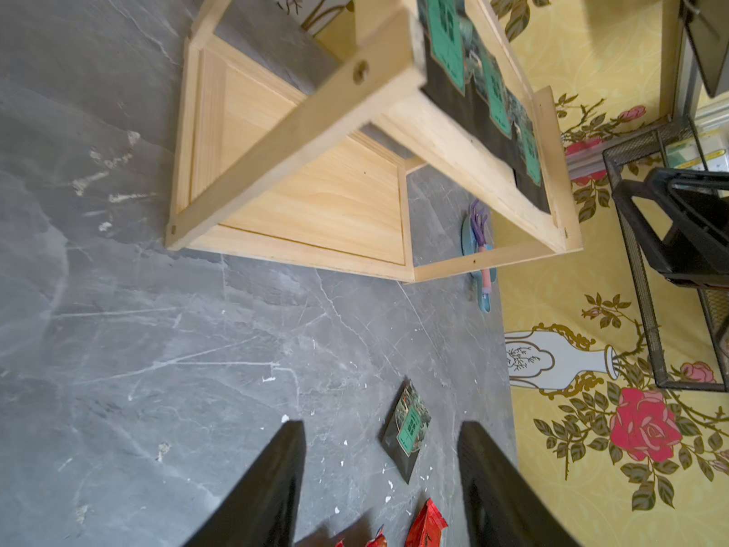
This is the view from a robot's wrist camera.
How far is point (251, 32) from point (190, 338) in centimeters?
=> Roughly 30.6 centimetres
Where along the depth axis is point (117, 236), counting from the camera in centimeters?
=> Roughly 21.8 centimetres
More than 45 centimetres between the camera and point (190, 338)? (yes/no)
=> No
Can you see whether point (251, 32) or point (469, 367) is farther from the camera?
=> Point (469, 367)
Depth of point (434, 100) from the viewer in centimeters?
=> Roughly 12.4 centimetres
